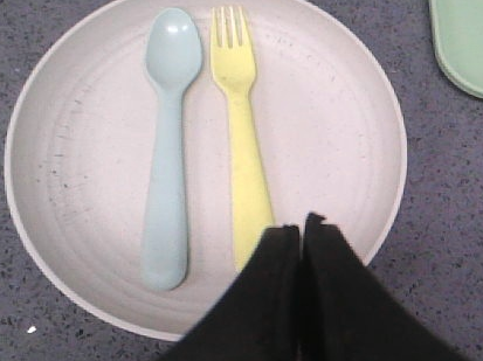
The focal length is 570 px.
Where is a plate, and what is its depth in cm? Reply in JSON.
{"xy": [329, 122], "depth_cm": 32.9}
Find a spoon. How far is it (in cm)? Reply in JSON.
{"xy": [173, 50], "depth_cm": 33.2}
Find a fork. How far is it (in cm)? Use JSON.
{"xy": [233, 60], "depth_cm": 33.7}
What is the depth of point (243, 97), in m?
0.325
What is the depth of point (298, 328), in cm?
10.4
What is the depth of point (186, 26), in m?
0.337
